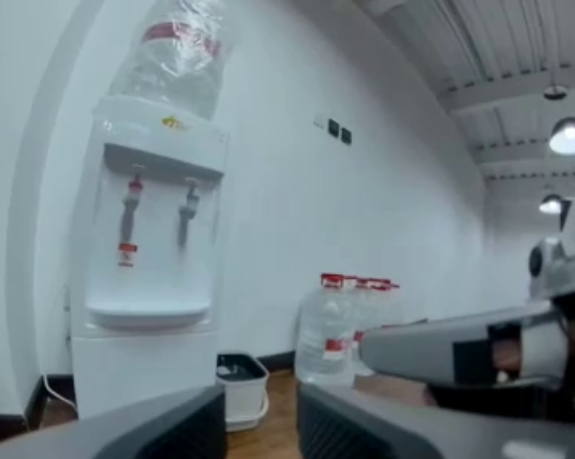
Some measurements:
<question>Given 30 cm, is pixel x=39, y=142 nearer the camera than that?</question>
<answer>No</answer>
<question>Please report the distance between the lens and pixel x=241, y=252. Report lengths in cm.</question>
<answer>97.1</answer>
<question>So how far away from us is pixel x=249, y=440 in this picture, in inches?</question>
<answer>20.9</answer>
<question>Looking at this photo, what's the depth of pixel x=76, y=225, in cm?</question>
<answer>30.3</answer>
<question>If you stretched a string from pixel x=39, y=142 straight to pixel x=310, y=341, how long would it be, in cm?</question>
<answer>121.5</answer>
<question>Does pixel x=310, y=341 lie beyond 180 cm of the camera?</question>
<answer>No</answer>
